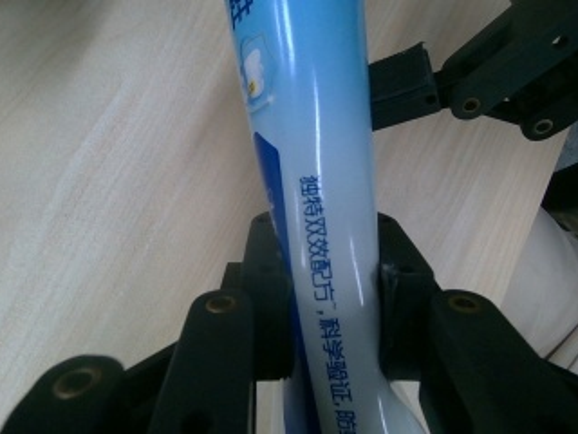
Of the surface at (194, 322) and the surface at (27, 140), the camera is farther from the surface at (27, 140).
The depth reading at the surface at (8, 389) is 6.0 inches.
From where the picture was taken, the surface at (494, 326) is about 2.6 inches away.
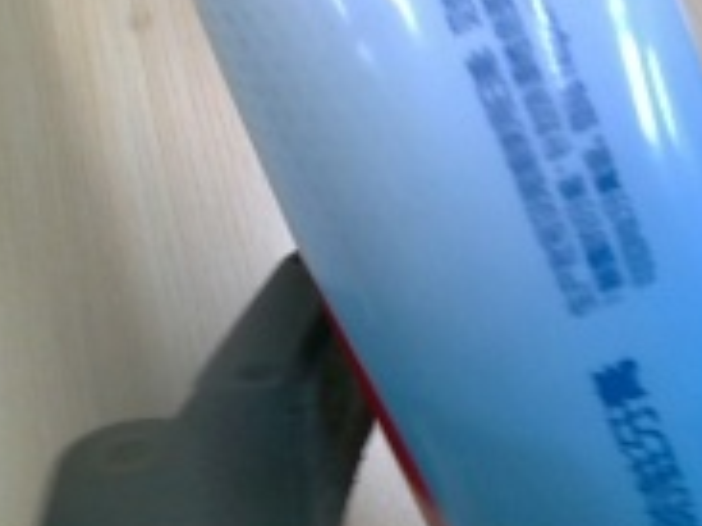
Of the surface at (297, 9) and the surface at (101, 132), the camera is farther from the surface at (101, 132).
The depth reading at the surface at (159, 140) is 7.6 inches.
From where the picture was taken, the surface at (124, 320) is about 6.8 inches away.
